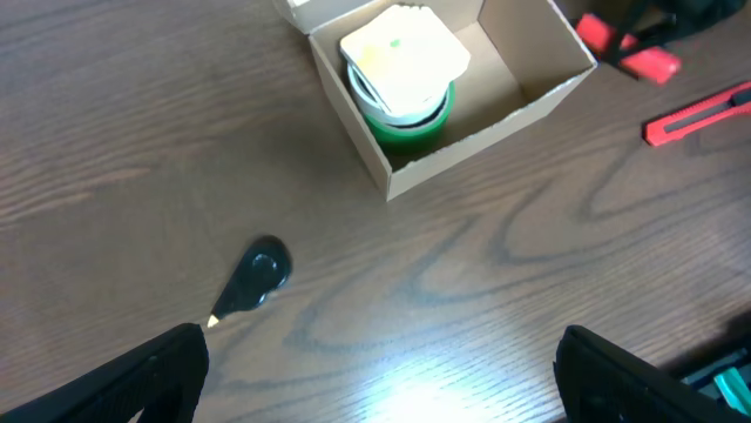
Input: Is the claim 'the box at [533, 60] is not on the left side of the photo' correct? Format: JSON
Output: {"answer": "yes"}
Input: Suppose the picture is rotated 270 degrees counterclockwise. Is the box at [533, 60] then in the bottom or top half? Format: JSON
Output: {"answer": "bottom"}
